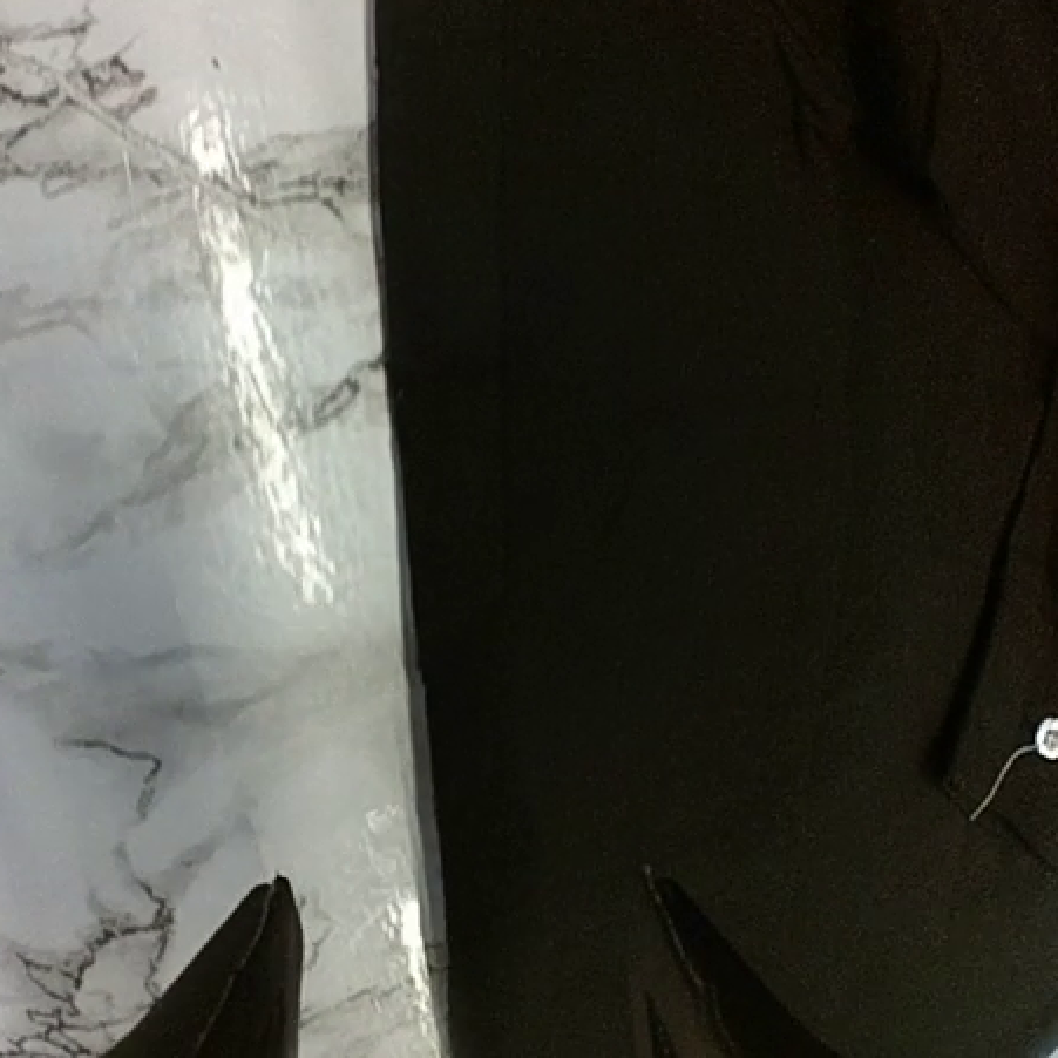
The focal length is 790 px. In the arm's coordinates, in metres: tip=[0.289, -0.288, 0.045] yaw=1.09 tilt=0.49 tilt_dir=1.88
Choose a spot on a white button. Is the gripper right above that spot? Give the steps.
White button: pixel (1049, 740)
Going straight down, the gripper lands at: (390, 809)
Error right in the picture ≈ 0.189 m
Error up in the picture ≈ -0.024 m, ignoring height (the point only appears above the landing spot because of the viewpoint)
Picture right, in the arm's axes = (cos(yaw), sin(yaw)) = (cos(1.09), sin(1.09)) = (0.462, 0.887)
Picture up, in the arm's axes = (-sin(yaw), cos(yaw)) = (-0.887, 0.462)
Move = error right × picture right + error up × picture up = 0.189 × (0.462, 0.887) + (-0.024) × (-0.887, 0.462) = (0.109, 0.157) m
New position = tip + move = (0.289, -0.288) + (0.109, 0.157) = (0.398, -0.131) m
Length of the move = √(0.109² + 0.157²) = 0.191 m
Lined up (within 0.02 m)? 0.191 ≥ 0.02, so no
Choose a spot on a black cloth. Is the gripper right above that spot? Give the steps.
Black cloth: pixel (789, 242)
Going straight down, the gripper lands at: (390, 809)
Error right in the picture ≈ 0.078 m
Error up in the picture ≈ 0.098 m
Picture right, in the arm's axes = (cos(yaw), sin(yaw)) = (cos(1.09), sin(1.09)) = (0.462, 0.887)
Picture up, in the arm's axes = (-sin(yaw), cos(yaw)) = (-0.887, 0.462)
Move = error right × picture right + error up × picture up = 0.078 × (0.462, 0.887) + 0.098 × (-0.887, 0.462) = (-0.051, 0.114) m
New position = tip + move = (0.289, -0.288) + (-0.051, 0.114) = (0.238, -0.174) m
Length of the move = √((-0.051)² + 0.114²) = 0.125 m
Lined up (within 0.02 m)? 0.125 ≥ 0.02, so no
